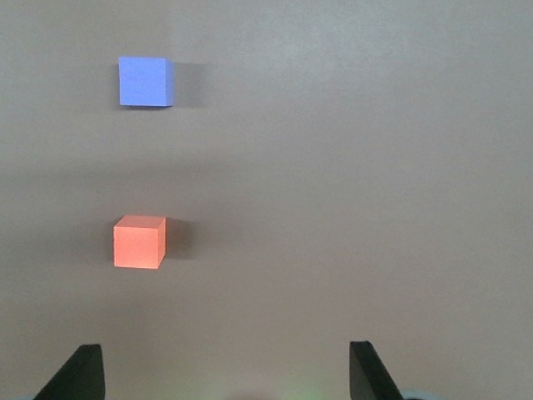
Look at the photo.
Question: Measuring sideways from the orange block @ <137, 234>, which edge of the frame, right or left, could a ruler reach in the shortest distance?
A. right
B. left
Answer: B

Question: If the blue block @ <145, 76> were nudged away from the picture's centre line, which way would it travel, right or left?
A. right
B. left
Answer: B

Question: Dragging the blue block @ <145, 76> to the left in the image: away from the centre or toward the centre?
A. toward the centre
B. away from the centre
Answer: B

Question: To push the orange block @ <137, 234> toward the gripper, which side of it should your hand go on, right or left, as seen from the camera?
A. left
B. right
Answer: A

